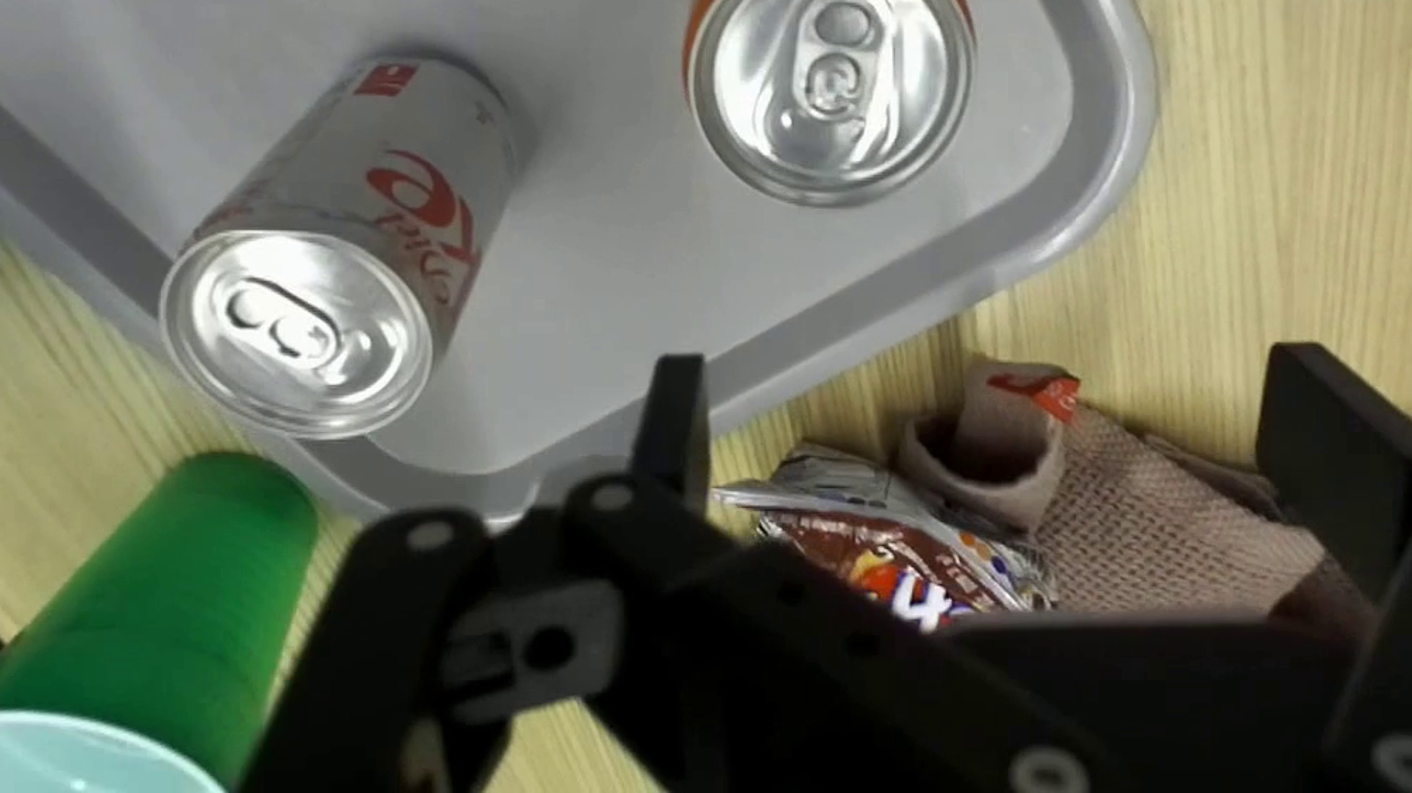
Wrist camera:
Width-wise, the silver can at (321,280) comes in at 0.051 metres.
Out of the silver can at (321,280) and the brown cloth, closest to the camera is the silver can.
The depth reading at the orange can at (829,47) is 0.190 metres.
